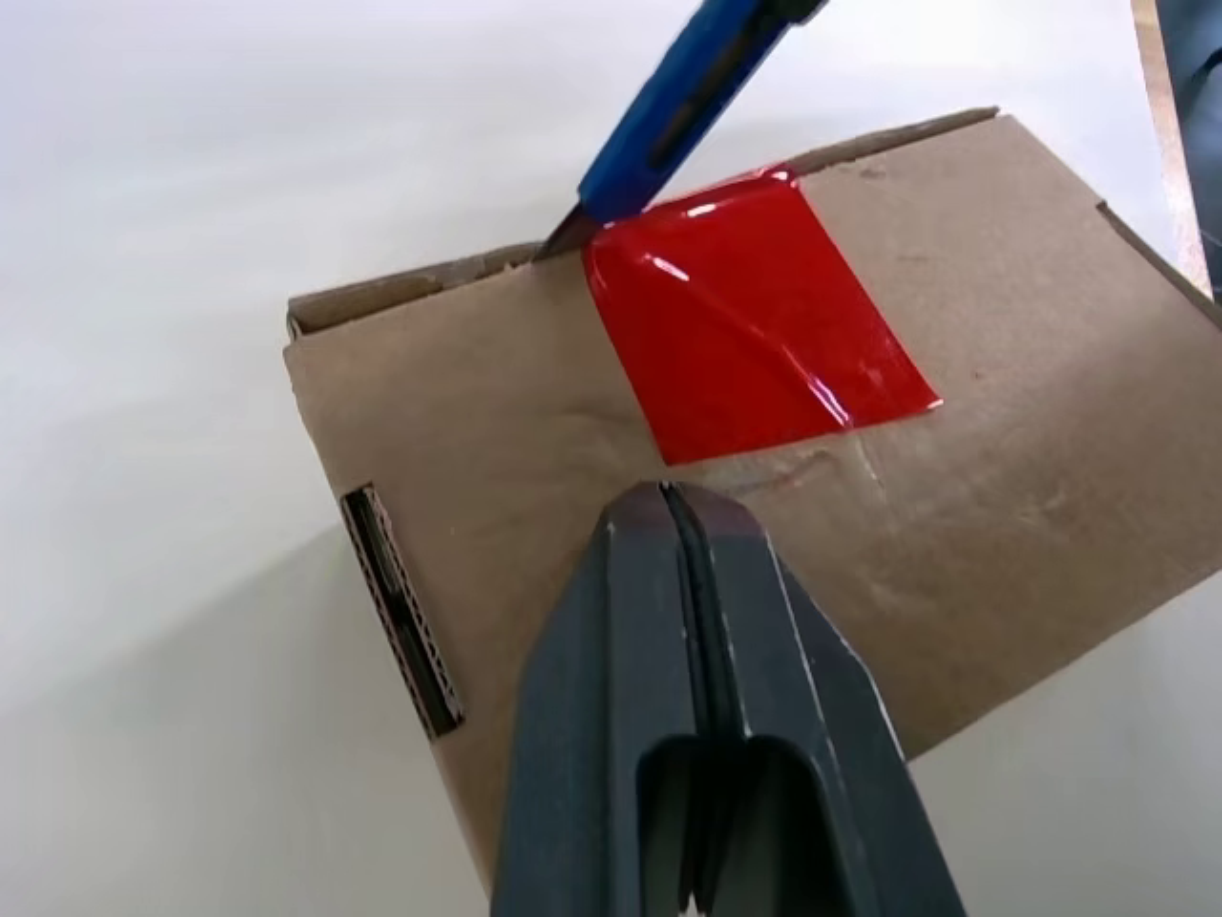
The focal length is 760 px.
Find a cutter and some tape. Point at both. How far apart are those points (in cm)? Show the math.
Cutter: at (676, 107), depth: about 10.4 cm
Tape: at (755, 329), depth: about 12.0 cm
Difference across the image: about 3.1 cm
Depth difference = 12.0 - 10.4 = 1.6 cm
Straight-line distance = sqrt(difference across the image^2 + depth difference^2) = sqrt(3.1^2 + 1.6^2) = 3.5 cm
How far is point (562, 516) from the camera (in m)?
0.102
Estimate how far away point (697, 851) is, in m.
0.064
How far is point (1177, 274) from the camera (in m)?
0.137
